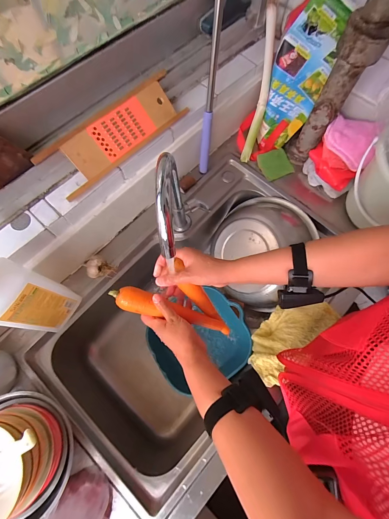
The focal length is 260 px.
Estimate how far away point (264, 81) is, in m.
0.649
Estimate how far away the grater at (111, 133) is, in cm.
51.8
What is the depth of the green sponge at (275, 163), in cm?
72.8
